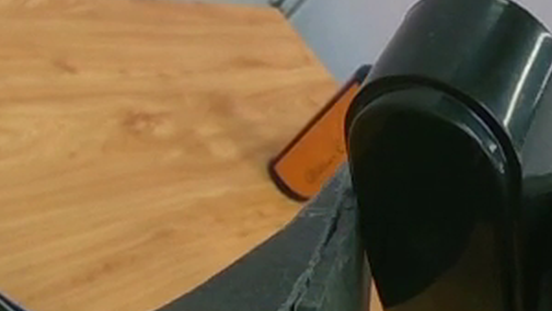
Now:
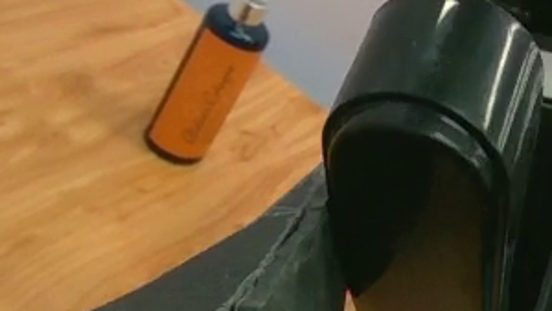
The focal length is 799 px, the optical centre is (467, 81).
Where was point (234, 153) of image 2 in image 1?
hidden
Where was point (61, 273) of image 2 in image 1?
[190, 270]
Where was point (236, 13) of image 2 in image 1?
hidden
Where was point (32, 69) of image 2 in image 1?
[188, 81]
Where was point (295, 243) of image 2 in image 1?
on the gripper
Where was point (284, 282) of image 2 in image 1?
on the gripper
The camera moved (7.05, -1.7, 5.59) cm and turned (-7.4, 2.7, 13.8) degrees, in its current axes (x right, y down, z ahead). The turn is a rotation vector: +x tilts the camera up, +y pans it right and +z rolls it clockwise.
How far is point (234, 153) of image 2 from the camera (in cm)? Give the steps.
Same point in image 1: hidden, so can't triangulate
Estimated depth ≈ 73.9 cm
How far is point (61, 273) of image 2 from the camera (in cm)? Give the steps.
Same point in image 1: (190, 270)
Lens distortion: small
With the camera's turn undone = (190, 270) rotated by (7.4, -2.7, -13.8) degrees = (196, 231)
Shift in x = 196 - 61 = 135 px
Pixels from centre = 196 - 467 = -271 px
Depth = (focal length * move right - pixels from centre * move ahead) / shift = (799 * 7.05 - (-271) * 5.59) / 135 = (5632.95 - (-1514.89)) / 135 = 7147.84 / 135 = 52.9 cm
